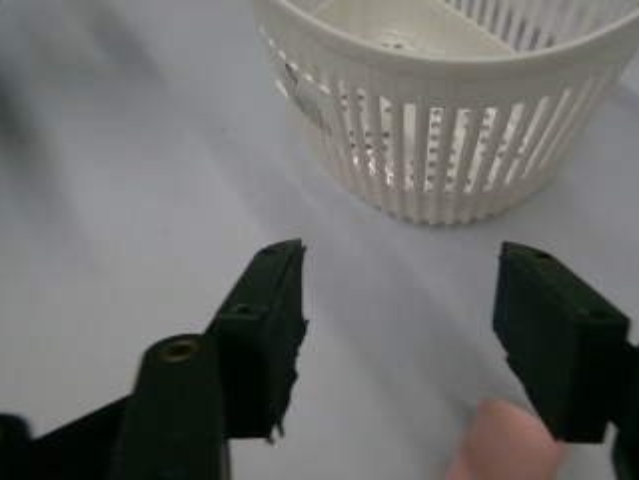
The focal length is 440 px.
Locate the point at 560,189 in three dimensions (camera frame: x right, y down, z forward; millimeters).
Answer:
(115, -24, 198)

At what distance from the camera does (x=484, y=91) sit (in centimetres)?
11.7

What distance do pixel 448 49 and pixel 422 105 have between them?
0.425ft

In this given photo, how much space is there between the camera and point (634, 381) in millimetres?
63

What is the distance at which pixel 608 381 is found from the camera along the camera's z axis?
0.067 m

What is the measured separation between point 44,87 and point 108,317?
177 mm

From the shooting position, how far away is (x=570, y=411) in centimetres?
7.0

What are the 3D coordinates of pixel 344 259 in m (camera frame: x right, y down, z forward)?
(0.012, 0.009, 0.201)

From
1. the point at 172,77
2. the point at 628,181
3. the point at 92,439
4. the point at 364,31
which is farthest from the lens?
the point at 172,77

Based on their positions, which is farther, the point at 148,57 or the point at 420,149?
the point at 148,57

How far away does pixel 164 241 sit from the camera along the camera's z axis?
0.730 ft

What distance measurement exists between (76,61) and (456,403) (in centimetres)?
31.1

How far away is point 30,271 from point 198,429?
0.216 metres

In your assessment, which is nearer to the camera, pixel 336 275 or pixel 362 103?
pixel 362 103

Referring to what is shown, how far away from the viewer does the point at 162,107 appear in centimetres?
26.6

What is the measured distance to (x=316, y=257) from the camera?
20.4cm

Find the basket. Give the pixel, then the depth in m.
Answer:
(454, 111), 0.126 m

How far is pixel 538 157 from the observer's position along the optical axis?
0.158 meters
